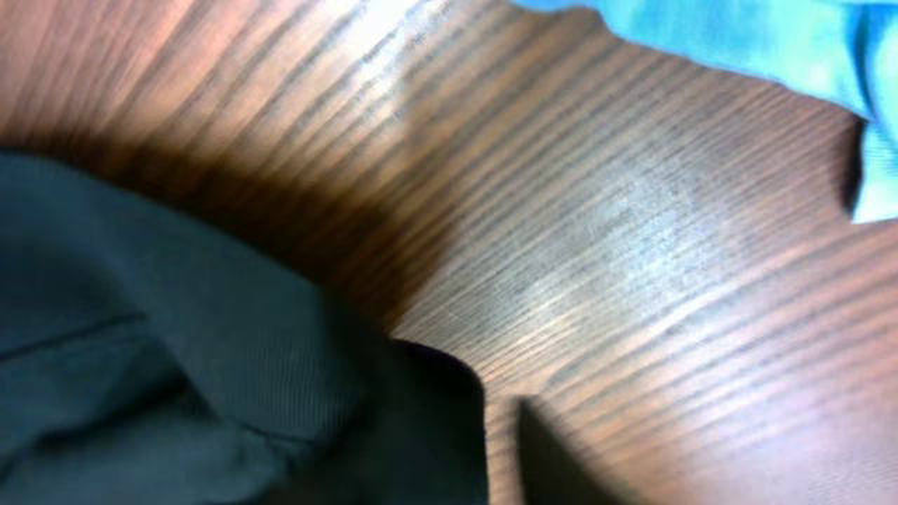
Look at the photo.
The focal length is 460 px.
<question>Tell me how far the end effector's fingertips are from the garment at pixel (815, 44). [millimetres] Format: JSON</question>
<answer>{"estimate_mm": 117}</answer>
